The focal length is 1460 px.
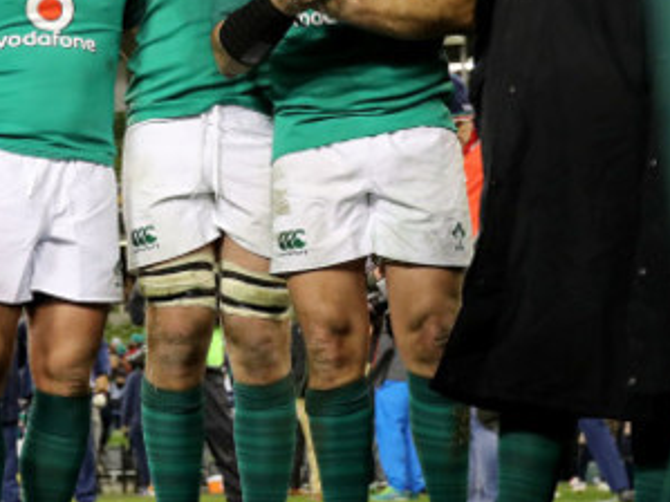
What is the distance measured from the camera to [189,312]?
13.7 ft

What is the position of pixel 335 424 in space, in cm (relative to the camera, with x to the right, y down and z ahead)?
(0, 45, 388)

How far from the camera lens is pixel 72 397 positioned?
13.2 ft

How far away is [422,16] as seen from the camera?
3727mm

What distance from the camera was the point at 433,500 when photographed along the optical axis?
386cm

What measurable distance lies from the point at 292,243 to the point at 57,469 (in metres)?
0.91

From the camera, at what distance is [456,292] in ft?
12.6

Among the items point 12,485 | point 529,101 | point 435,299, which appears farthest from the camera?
point 12,485

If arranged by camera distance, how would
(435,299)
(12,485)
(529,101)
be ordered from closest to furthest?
(529,101) < (435,299) < (12,485)

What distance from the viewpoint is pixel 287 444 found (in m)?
4.13

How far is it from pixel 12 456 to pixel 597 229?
26.9ft

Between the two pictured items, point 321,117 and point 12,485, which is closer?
point 321,117

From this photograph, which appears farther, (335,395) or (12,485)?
(12,485)

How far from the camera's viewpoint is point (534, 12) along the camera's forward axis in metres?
3.13

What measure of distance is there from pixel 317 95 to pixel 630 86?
1.13 meters

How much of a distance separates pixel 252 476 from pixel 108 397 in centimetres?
1294

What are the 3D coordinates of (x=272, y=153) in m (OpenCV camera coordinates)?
(-0.17, -0.27, 4.07)

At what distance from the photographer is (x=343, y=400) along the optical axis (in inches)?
153

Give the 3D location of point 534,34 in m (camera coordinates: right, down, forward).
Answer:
(0.42, -0.46, 3.11)

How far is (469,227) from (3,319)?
1.28m

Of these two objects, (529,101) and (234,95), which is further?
(234,95)

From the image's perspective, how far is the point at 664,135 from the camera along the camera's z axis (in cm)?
289

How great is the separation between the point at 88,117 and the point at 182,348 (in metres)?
0.71
